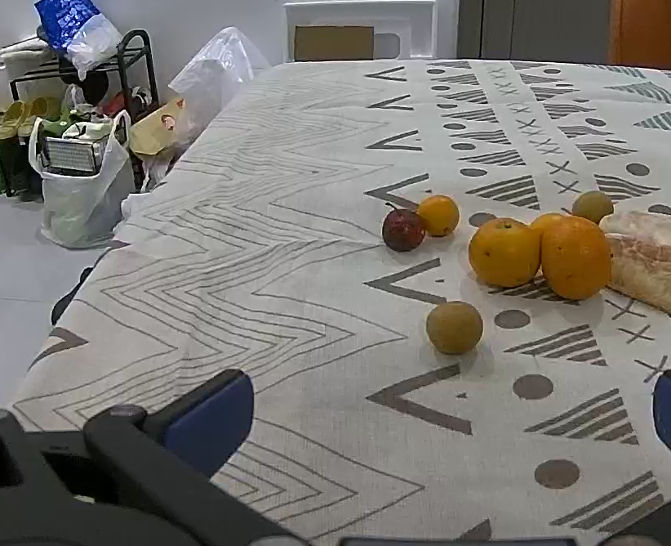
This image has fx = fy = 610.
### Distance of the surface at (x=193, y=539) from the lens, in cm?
Maybe 6.5 centimetres.

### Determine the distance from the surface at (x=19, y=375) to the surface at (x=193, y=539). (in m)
The distance is about 1.504 metres.

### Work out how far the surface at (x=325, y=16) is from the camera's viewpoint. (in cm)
I'd estimate 170.1 centimetres.

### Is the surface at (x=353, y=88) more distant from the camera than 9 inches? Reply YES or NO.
YES.

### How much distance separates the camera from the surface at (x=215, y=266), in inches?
13.9 inches or so.

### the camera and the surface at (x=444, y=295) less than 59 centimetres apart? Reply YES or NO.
YES.

